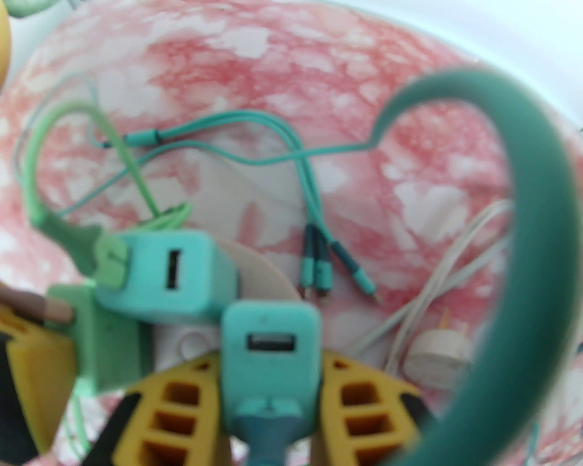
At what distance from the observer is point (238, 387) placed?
0.068 m

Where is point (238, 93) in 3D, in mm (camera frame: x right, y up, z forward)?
(-24, 86, 193)

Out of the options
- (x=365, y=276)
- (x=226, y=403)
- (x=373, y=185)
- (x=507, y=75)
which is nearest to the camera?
(x=226, y=403)

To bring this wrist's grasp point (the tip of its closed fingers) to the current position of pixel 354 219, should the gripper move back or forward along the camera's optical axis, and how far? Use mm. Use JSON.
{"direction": "forward", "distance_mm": 71}

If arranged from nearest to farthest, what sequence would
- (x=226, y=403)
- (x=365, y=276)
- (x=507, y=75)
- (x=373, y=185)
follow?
(x=226, y=403), (x=365, y=276), (x=373, y=185), (x=507, y=75)

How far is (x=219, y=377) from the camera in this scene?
7.3 centimetres

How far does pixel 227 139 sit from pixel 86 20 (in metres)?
0.313

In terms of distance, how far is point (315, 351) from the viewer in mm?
70

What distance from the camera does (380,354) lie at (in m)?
0.138

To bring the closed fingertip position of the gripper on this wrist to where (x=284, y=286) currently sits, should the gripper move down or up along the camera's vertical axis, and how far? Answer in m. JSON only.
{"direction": "up", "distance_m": 0.022}

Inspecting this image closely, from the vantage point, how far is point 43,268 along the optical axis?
163 millimetres

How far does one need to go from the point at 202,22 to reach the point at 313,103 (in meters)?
0.143

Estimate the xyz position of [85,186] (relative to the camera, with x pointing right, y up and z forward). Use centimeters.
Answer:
(-13.0, 2.4, 18.0)

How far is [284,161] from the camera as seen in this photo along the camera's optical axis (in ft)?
0.571

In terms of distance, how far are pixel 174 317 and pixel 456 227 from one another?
0.157 m

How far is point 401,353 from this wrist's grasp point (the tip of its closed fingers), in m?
0.075

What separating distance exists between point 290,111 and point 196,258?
134mm

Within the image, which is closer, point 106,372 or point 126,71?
point 106,372

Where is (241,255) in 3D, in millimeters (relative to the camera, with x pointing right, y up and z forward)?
(-13, -14, 124)

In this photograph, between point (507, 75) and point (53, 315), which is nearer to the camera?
point (53, 315)

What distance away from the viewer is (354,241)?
6.20 inches

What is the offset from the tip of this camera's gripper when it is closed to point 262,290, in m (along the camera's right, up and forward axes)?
(-0.007, 0.020, 0.034)

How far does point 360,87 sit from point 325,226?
0.354ft

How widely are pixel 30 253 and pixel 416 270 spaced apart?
0.260m

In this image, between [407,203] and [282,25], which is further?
[282,25]

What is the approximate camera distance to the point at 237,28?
0.217 m

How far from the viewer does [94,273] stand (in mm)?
67
